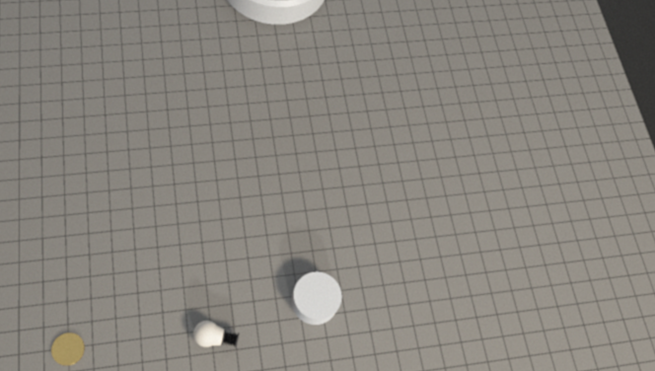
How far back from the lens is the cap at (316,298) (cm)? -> Approximately 55.8 cm
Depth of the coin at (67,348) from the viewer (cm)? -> Approximately 53.1 cm
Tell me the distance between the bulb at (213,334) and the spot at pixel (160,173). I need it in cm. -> Approximately 14.9 cm
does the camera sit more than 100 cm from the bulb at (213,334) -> No
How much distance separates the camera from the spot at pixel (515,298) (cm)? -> Approximately 60.4 cm
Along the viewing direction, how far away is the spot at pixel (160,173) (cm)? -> Approximately 59.9 cm
